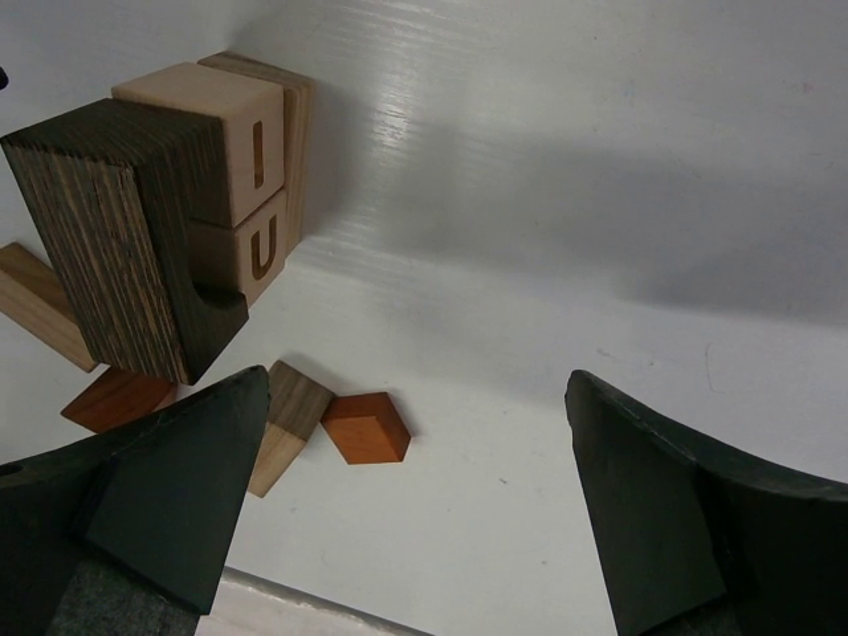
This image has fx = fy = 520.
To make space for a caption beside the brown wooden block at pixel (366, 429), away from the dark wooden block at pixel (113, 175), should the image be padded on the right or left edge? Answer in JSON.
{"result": "right"}
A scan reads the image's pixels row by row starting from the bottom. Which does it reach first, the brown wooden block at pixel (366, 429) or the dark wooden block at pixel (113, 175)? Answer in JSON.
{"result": "the brown wooden block"}
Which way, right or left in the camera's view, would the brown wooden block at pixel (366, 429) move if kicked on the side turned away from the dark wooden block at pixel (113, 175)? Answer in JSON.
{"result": "left"}
